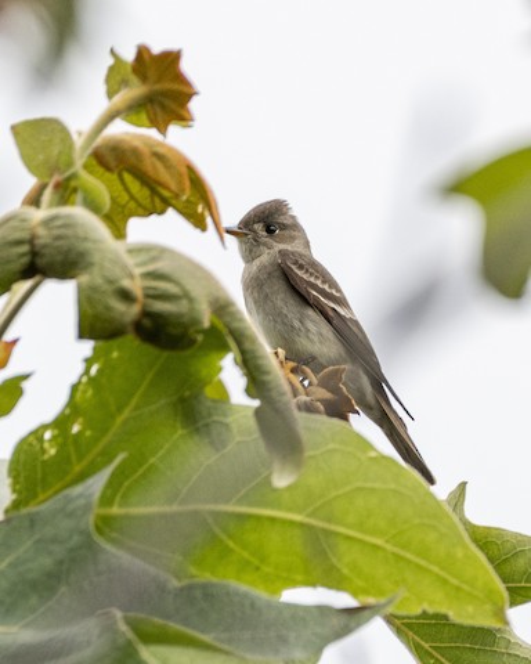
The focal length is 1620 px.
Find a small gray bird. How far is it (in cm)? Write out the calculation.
Position in the image: (314, 317)
Opposite edges: (245, 215), (430, 483)
Size in pixels = sqrt((430 - 245)**2 + (483 - 215)**2) = 326 px
Actual size ~ 14.0 cm
Depth = focal length * actual size / size in pixels = 1620 * 14.0 / 326 = 69.6 cm
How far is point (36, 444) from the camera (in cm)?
24.7
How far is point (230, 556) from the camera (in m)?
0.244
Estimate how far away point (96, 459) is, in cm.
24.5
